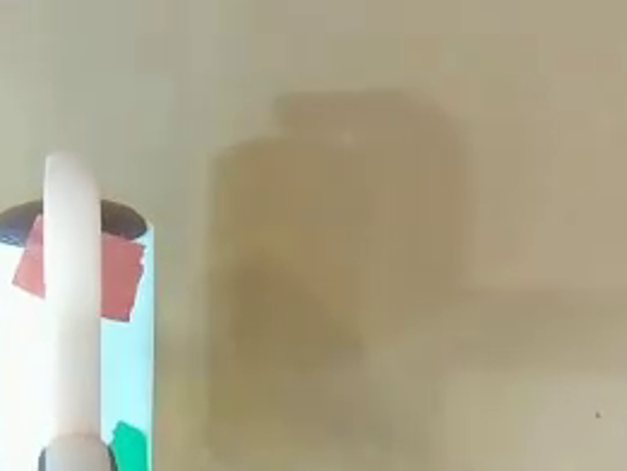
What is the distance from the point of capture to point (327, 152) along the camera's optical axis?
0.261 m

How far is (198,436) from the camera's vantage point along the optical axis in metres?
0.309

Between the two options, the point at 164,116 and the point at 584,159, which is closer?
the point at 584,159

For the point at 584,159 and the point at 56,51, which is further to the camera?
the point at 56,51

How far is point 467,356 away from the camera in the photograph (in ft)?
0.865

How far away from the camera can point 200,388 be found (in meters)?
0.302

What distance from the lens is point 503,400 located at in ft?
0.861

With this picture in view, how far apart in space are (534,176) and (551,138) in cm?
1.2

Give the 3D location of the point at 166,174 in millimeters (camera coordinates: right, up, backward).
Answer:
(-47, 20, -281)

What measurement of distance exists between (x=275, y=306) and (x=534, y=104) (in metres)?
0.105

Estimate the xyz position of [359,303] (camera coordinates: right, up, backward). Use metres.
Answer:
(0.014, -0.021, -0.271)

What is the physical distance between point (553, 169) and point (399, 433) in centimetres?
9.9

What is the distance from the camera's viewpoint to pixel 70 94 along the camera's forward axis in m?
0.280

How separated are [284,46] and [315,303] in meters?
0.080

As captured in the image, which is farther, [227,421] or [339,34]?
[227,421]

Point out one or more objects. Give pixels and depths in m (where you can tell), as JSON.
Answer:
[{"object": "table", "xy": [448, 128], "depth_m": 0.246}, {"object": "roller", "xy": [63, 342]}]

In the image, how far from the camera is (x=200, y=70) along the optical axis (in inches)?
10.51

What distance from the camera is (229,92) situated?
0.266 metres
